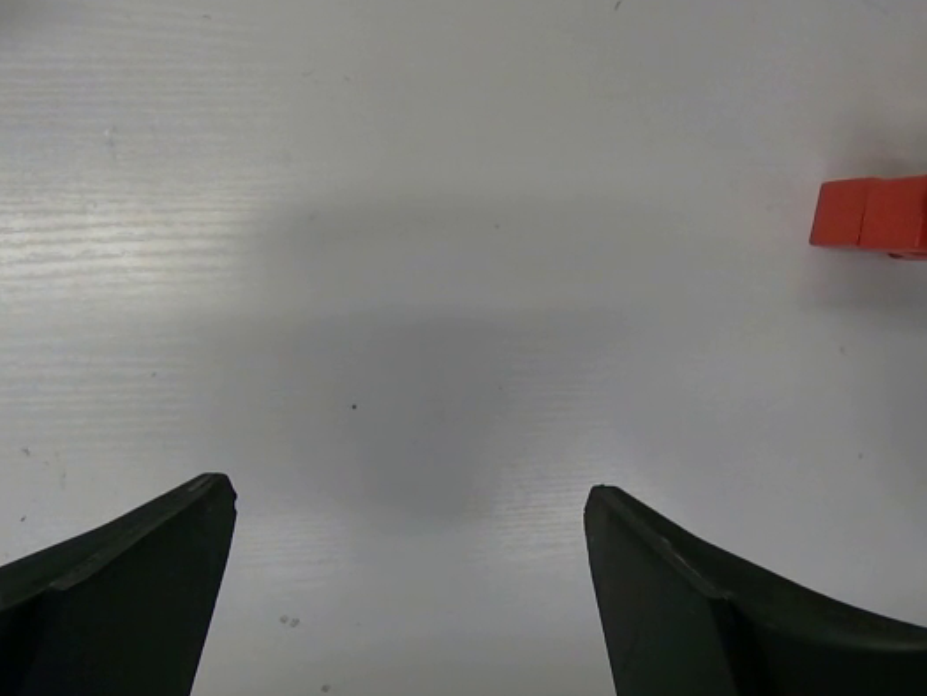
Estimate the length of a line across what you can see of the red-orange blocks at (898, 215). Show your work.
Real size: about 3.2 cm
Edges: (896, 256), (901, 179)
Size in the image = sqrt((901 - 896)^2 + (256 - 179)^2) = 77 px
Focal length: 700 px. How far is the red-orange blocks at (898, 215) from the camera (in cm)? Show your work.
Distance = focal length * real size / size in the image = 700 * 3.2 / 77 = 29.1 cm
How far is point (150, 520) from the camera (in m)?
0.113
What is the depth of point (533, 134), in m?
0.291
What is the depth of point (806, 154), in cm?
32.2
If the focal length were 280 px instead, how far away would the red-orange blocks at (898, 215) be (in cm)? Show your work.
Distance = focal length * real size / size in the image = 280 * 3.2 / 77 = 11.6 cm
